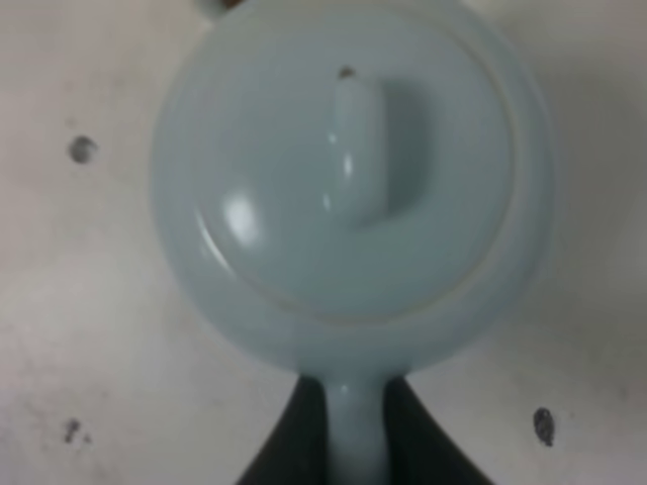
the depth at point (86, 467)? Roughly is fine.
22 centimetres
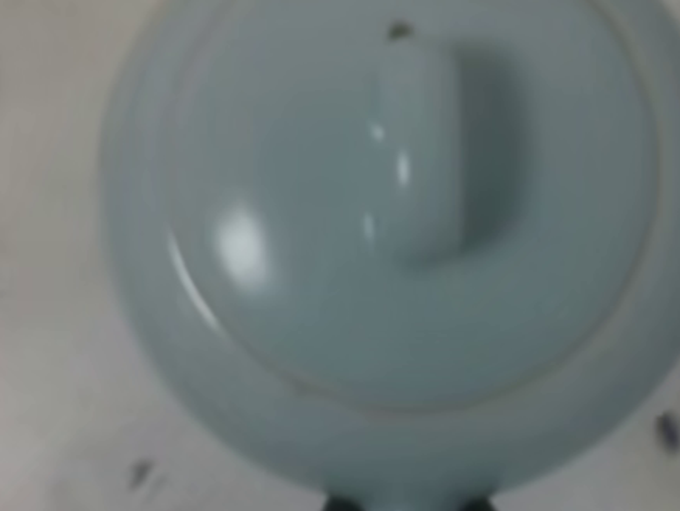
the depth at point (69, 176)? Roughly is fine.
30 centimetres
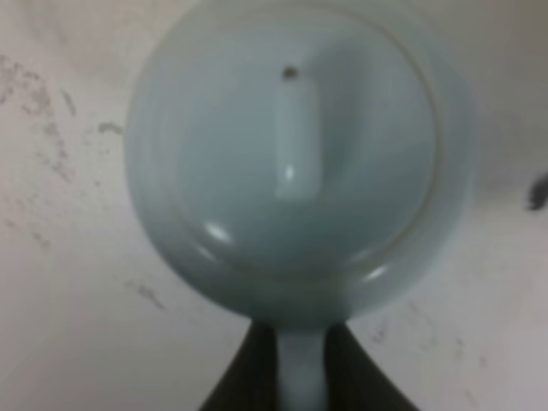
the depth at point (86, 53)? Roughly is fine.
17 centimetres
